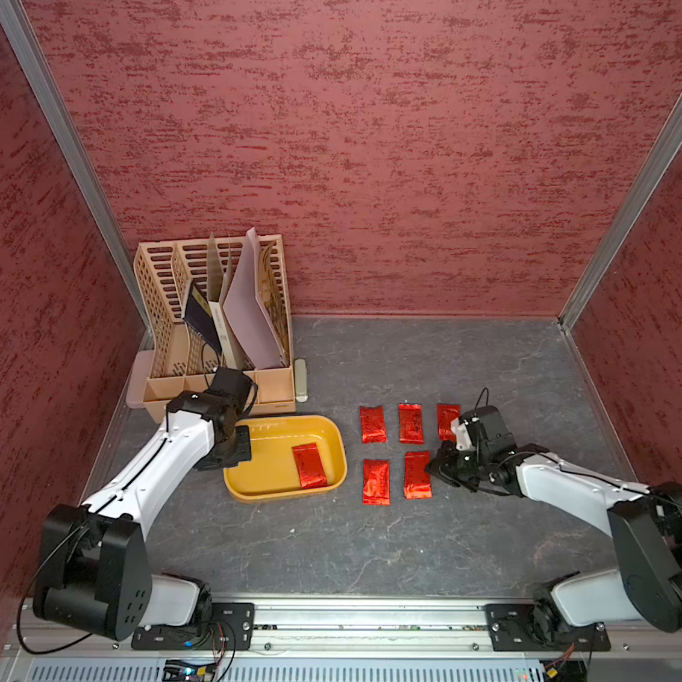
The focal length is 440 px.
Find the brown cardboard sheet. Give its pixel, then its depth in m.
(214, 262), 1.013 m
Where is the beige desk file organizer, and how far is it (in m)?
(213, 306), 0.841 m
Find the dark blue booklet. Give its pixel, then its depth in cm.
(196, 315), 99.9 cm
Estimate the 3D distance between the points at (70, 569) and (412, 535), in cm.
60.3
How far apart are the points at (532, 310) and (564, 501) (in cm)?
80.7
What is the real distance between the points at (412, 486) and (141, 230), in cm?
86.5
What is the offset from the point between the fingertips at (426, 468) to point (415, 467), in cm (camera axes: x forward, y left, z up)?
1.2, 2.2, -0.2
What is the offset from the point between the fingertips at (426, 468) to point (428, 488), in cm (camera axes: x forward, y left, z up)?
-2.5, 0.2, -3.6
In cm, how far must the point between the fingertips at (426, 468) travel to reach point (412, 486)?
5.0
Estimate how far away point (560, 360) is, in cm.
114.7
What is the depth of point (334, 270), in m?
1.145
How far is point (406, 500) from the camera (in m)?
0.903
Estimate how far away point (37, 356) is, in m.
0.810
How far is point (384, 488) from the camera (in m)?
0.909
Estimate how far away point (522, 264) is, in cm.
113.7
